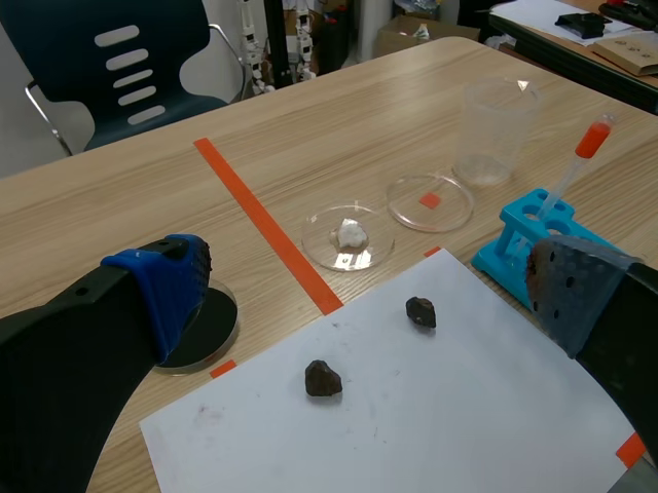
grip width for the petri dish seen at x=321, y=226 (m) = 0.09
